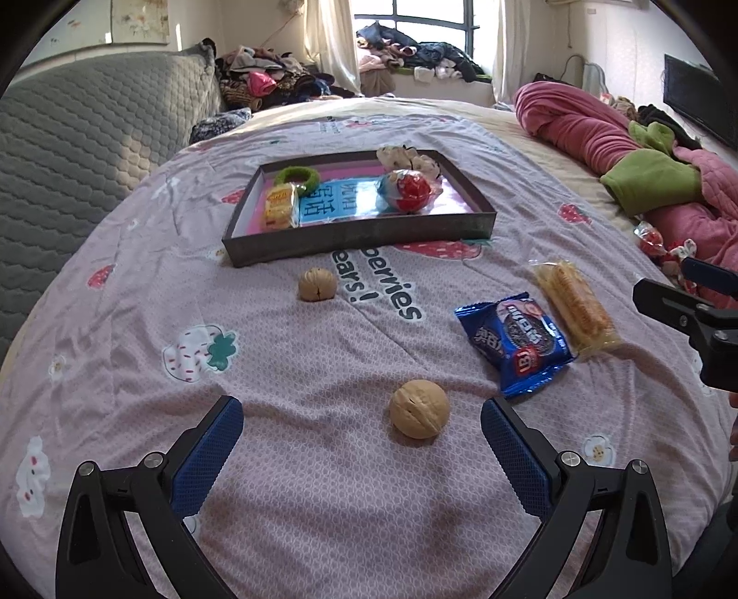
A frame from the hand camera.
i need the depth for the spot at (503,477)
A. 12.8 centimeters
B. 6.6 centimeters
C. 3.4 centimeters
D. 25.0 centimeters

A

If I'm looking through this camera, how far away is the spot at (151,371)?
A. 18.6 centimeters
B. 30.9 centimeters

A

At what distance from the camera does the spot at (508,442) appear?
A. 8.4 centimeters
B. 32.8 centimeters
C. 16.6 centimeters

A

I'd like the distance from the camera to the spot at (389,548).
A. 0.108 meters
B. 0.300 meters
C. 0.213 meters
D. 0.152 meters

A

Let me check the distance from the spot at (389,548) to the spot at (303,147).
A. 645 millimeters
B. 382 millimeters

A

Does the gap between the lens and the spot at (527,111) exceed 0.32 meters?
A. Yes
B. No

A

